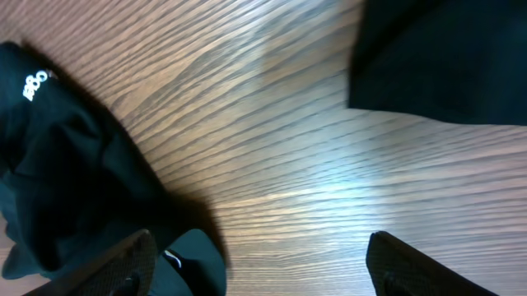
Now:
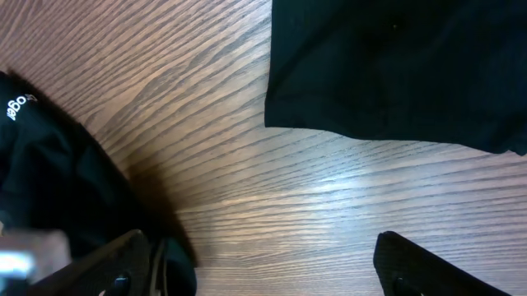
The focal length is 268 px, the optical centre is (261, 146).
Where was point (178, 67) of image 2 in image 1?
[238, 39]
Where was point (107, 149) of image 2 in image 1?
[136, 136]
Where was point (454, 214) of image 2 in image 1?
out of view
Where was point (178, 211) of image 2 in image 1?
[212, 207]
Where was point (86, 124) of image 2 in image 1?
[112, 107]
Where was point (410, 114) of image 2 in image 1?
[523, 94]
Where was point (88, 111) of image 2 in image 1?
[118, 91]
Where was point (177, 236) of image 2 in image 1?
[206, 234]
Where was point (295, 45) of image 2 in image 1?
[395, 11]
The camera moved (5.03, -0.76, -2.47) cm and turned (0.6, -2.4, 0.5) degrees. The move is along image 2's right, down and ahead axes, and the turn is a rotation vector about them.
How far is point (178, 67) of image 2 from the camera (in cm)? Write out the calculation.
Match in image 1: (238, 39)
Lens distortion: small
Without the rotation = (238, 39) rotated by (-0.6, 2.4, -0.5) degrees = (248, 43)
Parallax in x = 248 − 178 = 70 px
Pixels from centre = 248 − 261 = -13 px
Depth = (focal length × move right − pixels from centre × move ahead) ÷ parallax = (268 × 5.03 − (-13) × (-2.47)) ÷ 70 = (1348.04 − 32.11) ÷ 70 = 1315.93 ÷ 70 = 18.8 cm
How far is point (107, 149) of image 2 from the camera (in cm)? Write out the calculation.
Match in image 1: (136, 136)
Lens distortion: small
Without the rotation = (136, 136) rotated by (-0.6, 2.4, -0.5) degrees = (149, 140)
Parallax in x = 149 − 107 = 42 px
Pixels from centre = 149 − 261 = -112 px
Depth = (focal length × move right − pixels from centre × move ahead) ÷ parallax = (268 × 5.03 − (-112) × (-2.47)) ÷ 42 = (1348.04 − 276.64) ÷ 42 = 1071.4 ÷ 42 = 25.5 cm
